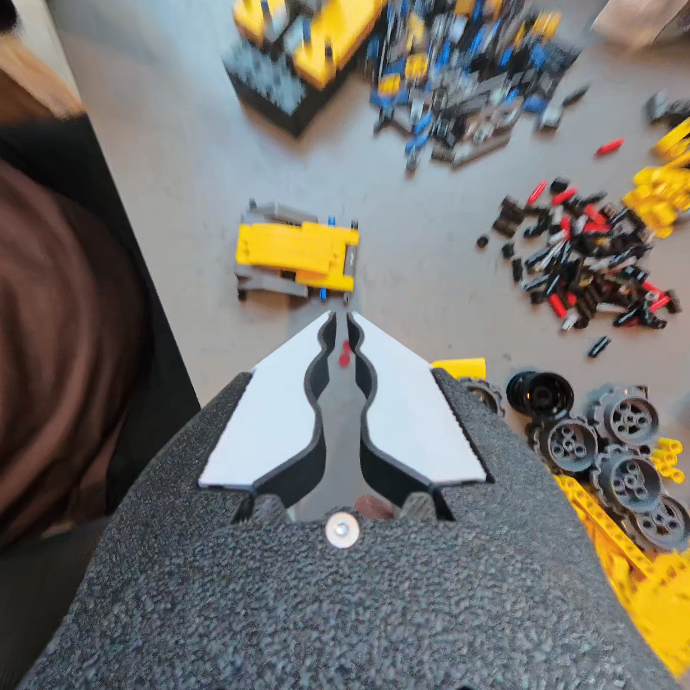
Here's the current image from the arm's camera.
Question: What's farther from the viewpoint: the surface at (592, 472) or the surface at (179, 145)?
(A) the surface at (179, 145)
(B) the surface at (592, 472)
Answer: (A)

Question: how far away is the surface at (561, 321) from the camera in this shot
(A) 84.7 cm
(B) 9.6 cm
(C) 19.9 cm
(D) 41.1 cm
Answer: (C)

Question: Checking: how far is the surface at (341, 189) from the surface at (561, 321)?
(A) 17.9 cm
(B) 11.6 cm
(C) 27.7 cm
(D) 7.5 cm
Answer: (A)

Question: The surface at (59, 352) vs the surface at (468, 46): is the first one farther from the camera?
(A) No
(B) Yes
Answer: (B)

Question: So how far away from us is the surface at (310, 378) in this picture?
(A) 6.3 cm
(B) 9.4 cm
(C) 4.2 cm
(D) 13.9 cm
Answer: (B)

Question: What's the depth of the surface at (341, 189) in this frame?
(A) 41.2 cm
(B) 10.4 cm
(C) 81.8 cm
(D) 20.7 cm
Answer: (D)

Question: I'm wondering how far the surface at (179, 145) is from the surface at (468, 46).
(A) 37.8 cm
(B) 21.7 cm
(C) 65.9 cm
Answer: (B)

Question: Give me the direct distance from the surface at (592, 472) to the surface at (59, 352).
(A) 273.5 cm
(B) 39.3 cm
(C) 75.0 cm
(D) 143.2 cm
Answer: (B)

